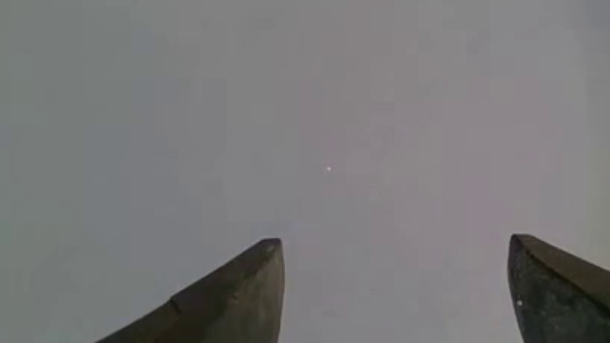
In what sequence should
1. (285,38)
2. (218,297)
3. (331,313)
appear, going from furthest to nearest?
(285,38), (331,313), (218,297)

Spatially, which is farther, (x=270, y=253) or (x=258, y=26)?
(x=258, y=26)

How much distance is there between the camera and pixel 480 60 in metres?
0.24

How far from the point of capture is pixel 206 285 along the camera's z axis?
82 millimetres

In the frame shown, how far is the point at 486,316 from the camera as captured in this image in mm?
211

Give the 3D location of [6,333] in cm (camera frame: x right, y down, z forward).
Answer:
(-12.2, 6.7, 20.8)

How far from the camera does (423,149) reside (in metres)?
0.23

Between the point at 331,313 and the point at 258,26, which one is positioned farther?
the point at 258,26

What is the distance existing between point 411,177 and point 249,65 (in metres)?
0.09

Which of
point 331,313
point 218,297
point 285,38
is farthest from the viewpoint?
point 285,38

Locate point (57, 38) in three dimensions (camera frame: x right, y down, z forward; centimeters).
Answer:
(-11.4, -6.2, 23.6)

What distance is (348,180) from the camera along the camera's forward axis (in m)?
0.22

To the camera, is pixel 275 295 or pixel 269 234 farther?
pixel 269 234

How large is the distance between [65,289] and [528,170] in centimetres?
21.5

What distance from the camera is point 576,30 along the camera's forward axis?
24.2 centimetres

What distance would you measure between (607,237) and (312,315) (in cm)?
14.5

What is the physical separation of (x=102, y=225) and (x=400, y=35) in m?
0.16

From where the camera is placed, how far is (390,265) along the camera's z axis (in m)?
0.21

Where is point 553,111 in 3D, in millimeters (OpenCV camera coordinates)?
(124, -30, 232)

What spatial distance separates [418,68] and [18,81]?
186 mm

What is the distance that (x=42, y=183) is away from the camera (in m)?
0.22

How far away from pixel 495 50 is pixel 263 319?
0.668ft

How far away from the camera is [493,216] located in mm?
221
